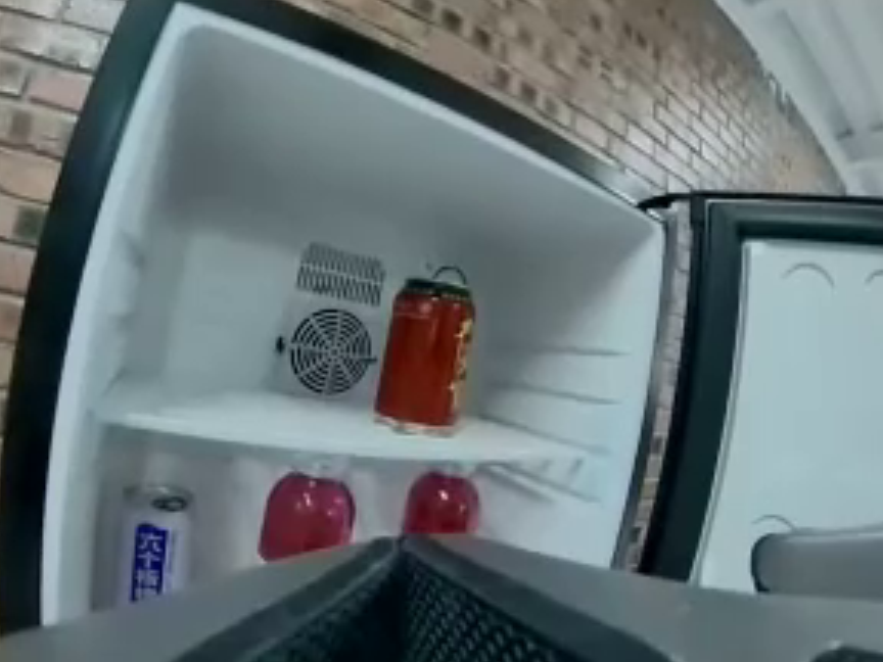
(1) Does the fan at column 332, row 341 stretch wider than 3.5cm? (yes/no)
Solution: yes
